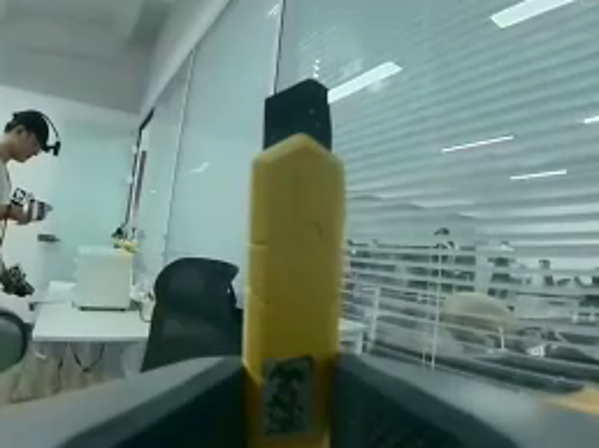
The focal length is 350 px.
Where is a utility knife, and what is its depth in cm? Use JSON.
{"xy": [296, 340], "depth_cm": 9.6}
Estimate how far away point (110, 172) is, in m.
3.341
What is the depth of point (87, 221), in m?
3.150
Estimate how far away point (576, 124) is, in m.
0.362
